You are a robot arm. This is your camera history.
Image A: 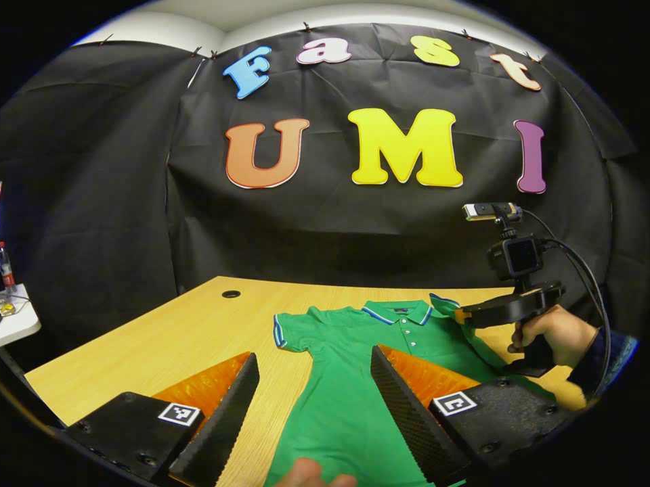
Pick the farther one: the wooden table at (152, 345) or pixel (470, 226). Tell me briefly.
The more distant is pixel (470, 226).

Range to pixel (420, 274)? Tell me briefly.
Around 63.8 cm.

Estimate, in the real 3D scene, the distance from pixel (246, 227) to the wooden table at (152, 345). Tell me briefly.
It comes to 53.3 cm.

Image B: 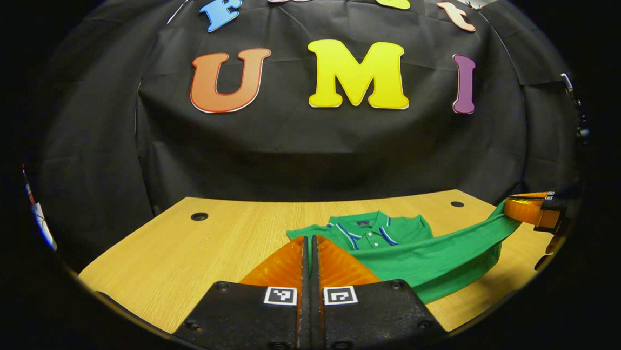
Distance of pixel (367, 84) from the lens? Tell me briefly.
It's about 48.8 cm away.

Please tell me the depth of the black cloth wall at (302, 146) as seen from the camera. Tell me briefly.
Somewhere near 55.5 cm.

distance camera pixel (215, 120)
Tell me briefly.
51.8 cm or so.

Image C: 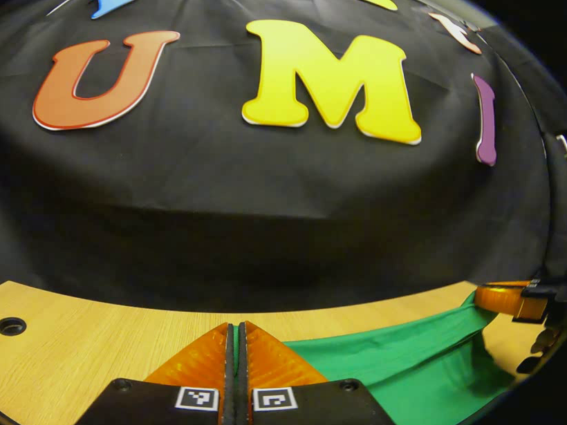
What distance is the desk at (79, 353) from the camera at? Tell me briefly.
Approximately 12.3 cm.

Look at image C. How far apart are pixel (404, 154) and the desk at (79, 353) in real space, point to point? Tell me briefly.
My estimate is 63.5 cm.

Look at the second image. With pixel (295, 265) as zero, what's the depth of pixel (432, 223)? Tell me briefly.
Pixel (432, 223) sits 30.8 cm further back.

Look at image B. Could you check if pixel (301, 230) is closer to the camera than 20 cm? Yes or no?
No.

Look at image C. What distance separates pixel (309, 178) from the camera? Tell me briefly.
Depth: 34.5 cm.

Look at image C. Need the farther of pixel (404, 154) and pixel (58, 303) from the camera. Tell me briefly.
The farther one is pixel (404, 154).

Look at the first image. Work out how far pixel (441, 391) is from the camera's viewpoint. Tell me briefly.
Somewhere near 6.7 cm.

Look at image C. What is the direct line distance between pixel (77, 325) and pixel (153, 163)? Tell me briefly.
About 30.1 cm, straight-line.

